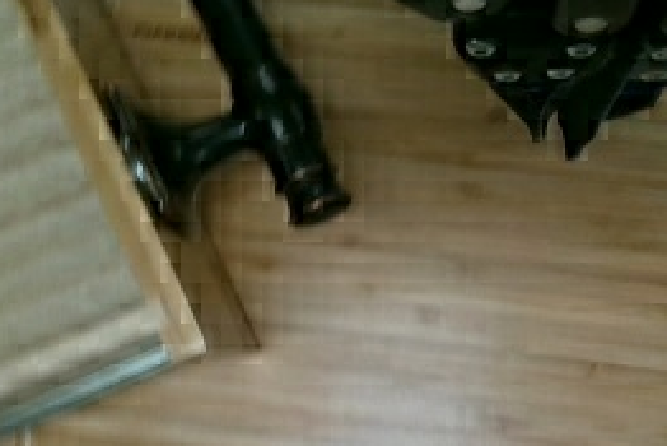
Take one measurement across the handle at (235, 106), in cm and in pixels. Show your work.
Real span ≈ 6.8 cm
Endpoints: (126, 153), (300, 79)
Apparent span = √((300 - 126)² + (153 - 79)²) = 189 px
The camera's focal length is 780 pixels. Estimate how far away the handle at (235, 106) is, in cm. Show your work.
Distance = focal length · real span / apparent span = 780 · 6.8 / 189 = 28.1 cm
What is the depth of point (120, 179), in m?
0.248
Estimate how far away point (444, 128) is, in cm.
35.5
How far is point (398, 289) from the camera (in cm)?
34.7
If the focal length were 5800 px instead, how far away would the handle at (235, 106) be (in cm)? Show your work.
Distance = focal length · real span / apparent span = 5800 · 6.8 / 189 = 208.7 cm
